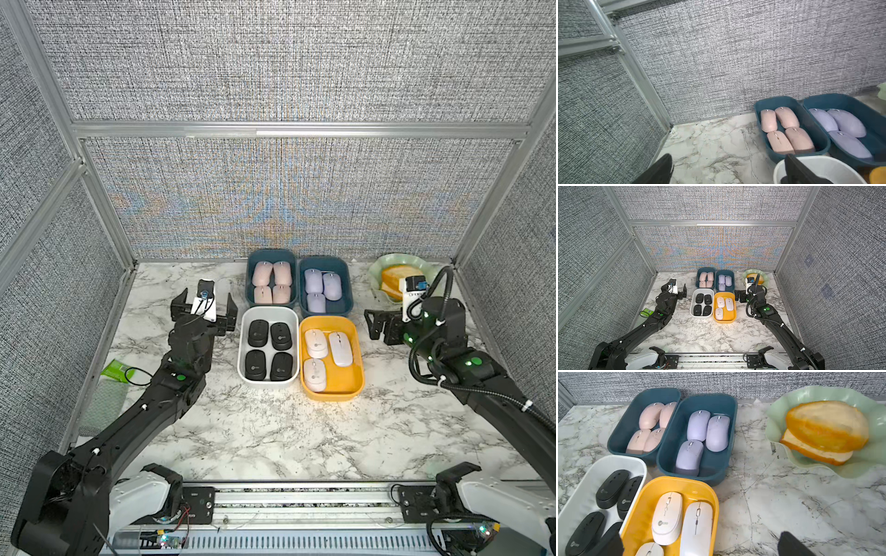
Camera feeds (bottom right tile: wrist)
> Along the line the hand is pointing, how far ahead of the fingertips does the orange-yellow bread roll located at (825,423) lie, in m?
0.230 metres
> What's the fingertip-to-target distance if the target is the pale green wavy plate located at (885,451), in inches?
14.7 inches
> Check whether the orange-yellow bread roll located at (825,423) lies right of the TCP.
Yes
